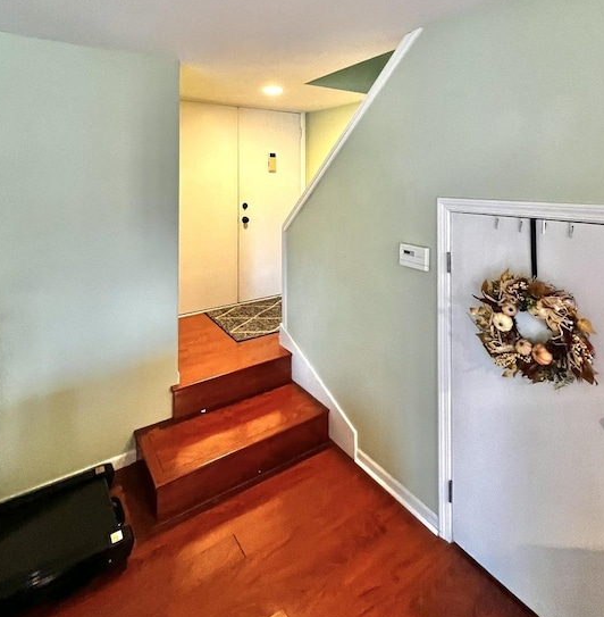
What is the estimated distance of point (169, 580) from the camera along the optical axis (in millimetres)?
1849

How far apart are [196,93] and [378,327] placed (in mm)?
2298

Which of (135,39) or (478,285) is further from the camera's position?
(135,39)

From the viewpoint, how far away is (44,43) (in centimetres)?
191

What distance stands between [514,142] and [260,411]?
2.06 metres

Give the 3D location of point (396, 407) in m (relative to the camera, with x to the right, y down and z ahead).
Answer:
(0.50, 0.51, 2.17)

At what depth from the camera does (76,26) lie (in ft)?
5.74

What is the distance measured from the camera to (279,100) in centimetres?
340

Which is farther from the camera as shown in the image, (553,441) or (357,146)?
(357,146)

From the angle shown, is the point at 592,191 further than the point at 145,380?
No

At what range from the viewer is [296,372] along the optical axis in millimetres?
2992

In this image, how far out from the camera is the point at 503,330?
138 centimetres

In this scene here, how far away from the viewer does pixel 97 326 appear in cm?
232

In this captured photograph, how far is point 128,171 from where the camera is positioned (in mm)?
2233

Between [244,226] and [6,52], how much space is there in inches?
90.4

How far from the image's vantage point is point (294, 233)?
2.90 meters

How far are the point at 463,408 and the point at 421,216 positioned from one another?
0.87 m

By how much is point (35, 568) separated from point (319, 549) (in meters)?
1.15

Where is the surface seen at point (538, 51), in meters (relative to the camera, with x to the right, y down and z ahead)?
(0.80, -0.87, 1.31)

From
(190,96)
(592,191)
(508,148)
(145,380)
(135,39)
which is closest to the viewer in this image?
(592,191)

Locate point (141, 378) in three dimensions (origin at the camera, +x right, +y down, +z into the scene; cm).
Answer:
(-94, 41, 250)

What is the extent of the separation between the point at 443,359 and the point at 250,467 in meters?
1.26

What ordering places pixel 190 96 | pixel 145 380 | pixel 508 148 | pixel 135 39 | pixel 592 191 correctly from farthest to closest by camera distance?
pixel 190 96 → pixel 145 380 → pixel 135 39 → pixel 508 148 → pixel 592 191
